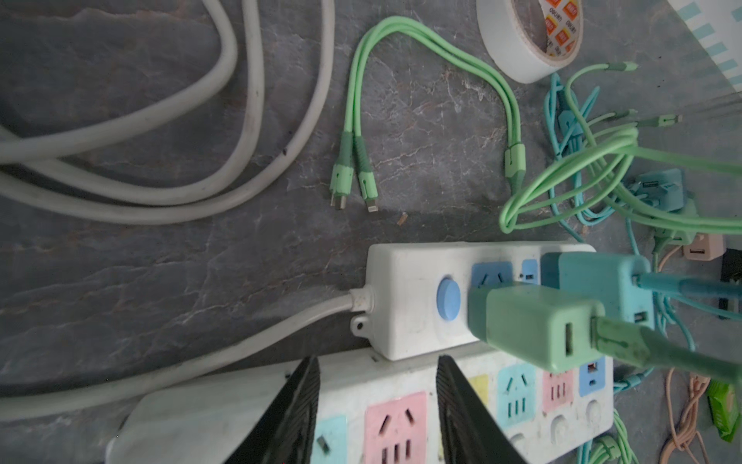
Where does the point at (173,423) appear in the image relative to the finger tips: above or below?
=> below
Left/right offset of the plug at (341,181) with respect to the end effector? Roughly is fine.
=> left by 16 mm
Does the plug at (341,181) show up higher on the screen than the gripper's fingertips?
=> yes
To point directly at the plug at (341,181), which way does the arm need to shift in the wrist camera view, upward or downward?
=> up
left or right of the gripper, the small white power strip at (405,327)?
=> right
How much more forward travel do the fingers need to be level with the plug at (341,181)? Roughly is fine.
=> 58 mm
